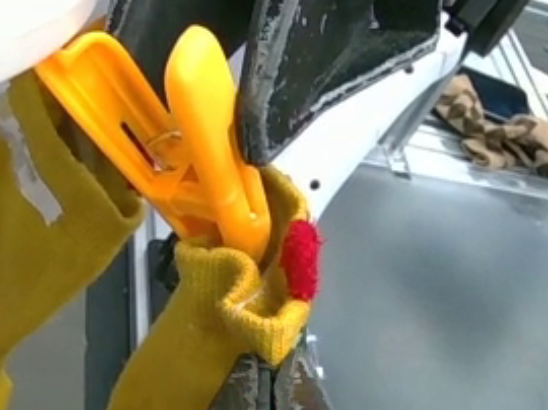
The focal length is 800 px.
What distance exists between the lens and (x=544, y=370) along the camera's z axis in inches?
30.41

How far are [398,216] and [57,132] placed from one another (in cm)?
71.2

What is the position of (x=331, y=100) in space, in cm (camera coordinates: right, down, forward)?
(1.2, -2.2, 17.4)

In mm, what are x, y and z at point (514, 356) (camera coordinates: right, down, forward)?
(236, 149, 769)

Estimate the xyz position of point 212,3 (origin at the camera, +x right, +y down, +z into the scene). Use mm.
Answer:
(-14, -44, 180)

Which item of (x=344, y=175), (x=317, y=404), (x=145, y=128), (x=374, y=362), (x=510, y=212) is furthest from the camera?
(x=510, y=212)

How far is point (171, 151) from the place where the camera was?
14.8 cm

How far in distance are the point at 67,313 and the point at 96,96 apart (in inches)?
19.71

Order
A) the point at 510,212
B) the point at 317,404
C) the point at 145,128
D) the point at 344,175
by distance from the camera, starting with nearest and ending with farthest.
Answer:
the point at 317,404 → the point at 145,128 → the point at 344,175 → the point at 510,212

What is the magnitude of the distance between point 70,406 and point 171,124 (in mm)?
454

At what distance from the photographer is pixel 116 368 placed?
0.599m

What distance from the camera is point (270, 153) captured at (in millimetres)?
146

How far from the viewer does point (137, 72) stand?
0.479 feet

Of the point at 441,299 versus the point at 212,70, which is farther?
the point at 441,299

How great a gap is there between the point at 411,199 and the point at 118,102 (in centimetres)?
74.8

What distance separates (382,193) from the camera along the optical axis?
0.861 metres

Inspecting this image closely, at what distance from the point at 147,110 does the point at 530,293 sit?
76.4cm

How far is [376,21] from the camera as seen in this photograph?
194mm

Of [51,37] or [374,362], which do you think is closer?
[51,37]

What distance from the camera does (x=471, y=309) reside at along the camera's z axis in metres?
0.790

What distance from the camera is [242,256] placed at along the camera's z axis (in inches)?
5.89

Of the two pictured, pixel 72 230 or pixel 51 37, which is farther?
pixel 72 230
